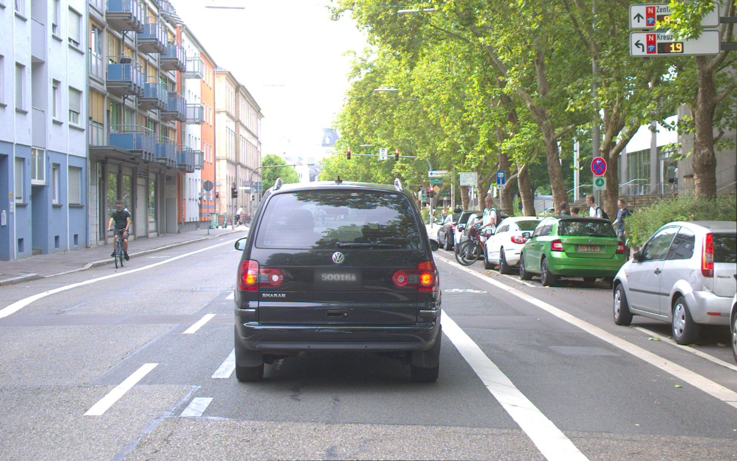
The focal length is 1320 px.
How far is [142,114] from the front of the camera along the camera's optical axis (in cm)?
6019

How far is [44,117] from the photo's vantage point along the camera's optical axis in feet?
132

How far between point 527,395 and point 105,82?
1668 inches

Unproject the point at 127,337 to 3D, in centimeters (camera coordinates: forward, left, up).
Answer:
(1518, 276, -128)

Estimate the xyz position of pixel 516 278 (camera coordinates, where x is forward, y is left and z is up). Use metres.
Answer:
(28.85, -3.31, -1.15)

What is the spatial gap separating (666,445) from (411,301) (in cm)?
250

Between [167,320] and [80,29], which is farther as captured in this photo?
[80,29]

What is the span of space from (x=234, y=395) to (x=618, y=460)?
3626 millimetres

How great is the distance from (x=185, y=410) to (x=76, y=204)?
36.2 metres

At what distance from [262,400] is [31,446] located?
2.45 m

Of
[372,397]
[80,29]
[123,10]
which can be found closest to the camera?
[372,397]

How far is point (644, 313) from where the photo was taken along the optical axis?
56.7ft

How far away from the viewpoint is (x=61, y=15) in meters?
42.7

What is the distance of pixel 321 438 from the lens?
8.70m

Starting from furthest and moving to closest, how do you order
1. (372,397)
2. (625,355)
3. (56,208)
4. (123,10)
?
(123,10)
(56,208)
(625,355)
(372,397)

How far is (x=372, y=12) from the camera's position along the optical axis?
47281mm

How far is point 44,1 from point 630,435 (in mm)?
36618

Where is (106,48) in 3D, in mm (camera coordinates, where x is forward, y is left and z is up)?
(51342, 10119, 6862)

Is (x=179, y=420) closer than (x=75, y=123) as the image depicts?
Yes

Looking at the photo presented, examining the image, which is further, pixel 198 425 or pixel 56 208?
pixel 56 208

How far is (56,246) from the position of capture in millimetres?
42678

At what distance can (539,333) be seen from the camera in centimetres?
1626

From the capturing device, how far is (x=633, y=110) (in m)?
35.6
